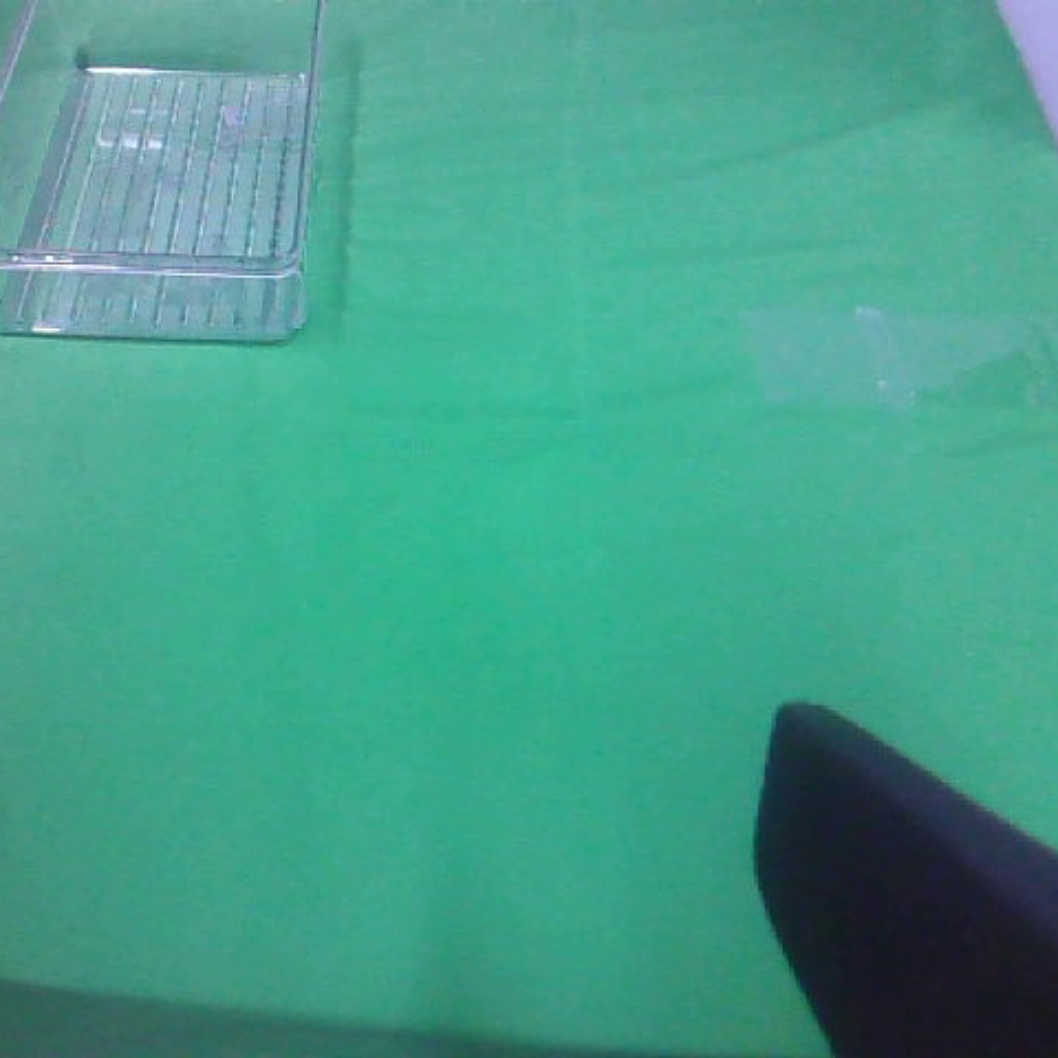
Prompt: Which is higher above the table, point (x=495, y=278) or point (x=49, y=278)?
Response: point (x=49, y=278)

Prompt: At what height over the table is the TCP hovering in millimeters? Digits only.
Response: 205

